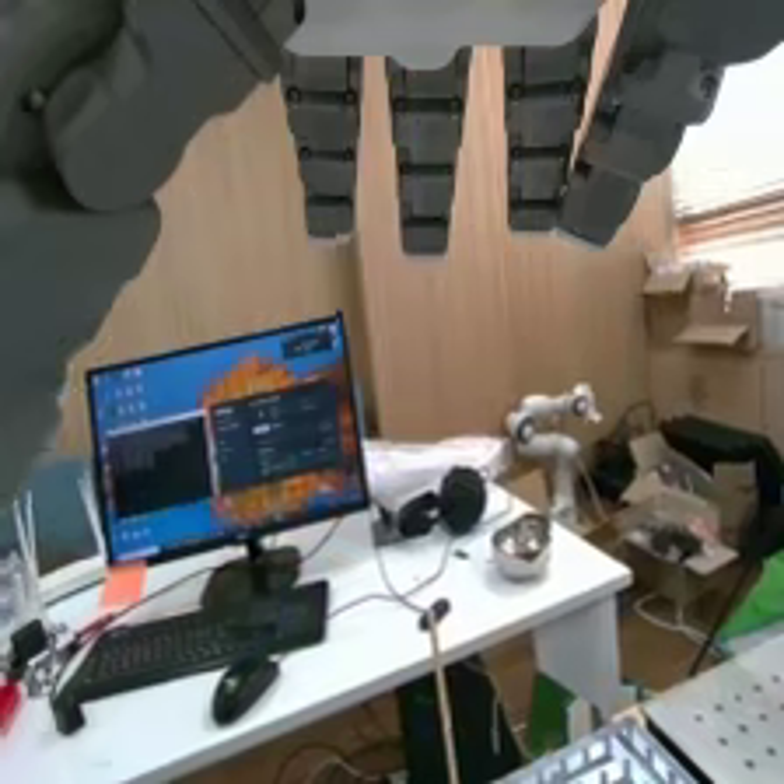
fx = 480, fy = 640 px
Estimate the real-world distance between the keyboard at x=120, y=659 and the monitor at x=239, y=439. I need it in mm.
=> It's about 367 mm.
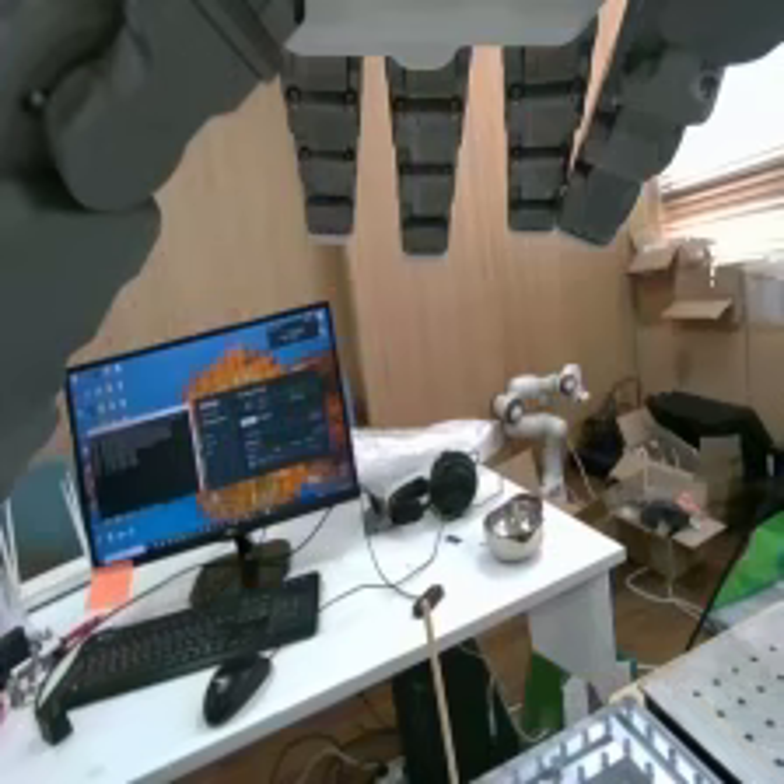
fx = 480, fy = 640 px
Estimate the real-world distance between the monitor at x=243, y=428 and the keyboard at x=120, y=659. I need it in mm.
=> It's about 376 mm.
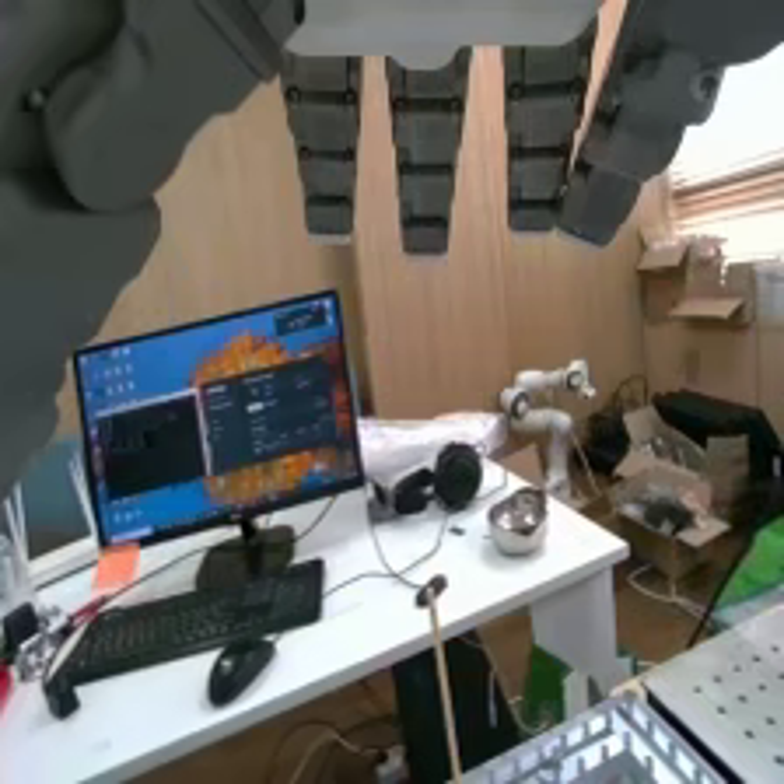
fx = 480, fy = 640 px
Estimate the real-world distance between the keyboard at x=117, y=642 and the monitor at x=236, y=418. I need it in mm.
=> It's about 369 mm.
